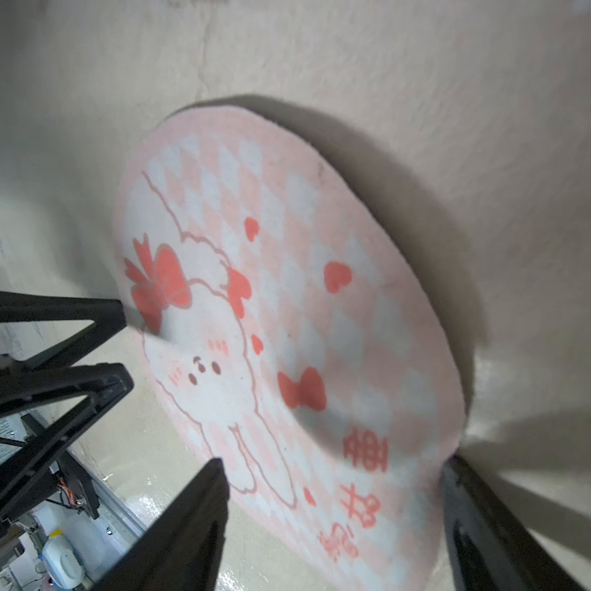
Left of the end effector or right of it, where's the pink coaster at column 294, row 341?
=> From what I can see, left.
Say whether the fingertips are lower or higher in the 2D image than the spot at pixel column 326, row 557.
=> The fingertips are higher in the 2D image.
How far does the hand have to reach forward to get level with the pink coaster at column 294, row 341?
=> That'd be 2.4 centimetres.
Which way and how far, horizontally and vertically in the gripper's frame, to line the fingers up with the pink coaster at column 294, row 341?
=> It's 1.4 centimetres left and 2.9 centimetres up.
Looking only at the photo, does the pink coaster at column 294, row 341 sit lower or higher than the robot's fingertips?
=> In the photo, the pink coaster at column 294, row 341 appears higher than the robot's fingertips.
